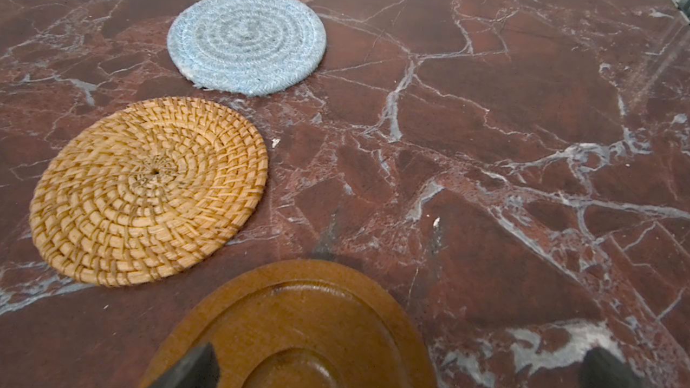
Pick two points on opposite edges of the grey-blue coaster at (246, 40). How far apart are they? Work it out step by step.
Real size ≈ 10.4 cm
Edge pixels: (167, 43), (325, 43)
Size in the image = 325 - 167 = 158 px
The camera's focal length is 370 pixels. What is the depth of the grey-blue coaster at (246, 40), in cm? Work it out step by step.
Distance = focal length * real size / size in the image = 370 * 10.4 / 158 = 24.4 cm
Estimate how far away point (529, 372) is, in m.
0.156
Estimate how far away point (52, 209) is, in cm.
17.1
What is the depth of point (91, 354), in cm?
14.4
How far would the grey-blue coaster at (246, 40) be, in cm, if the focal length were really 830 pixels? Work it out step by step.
Distance = focal length * real size / size in the image = 830 * 10.4 / 158 = 54.6 cm
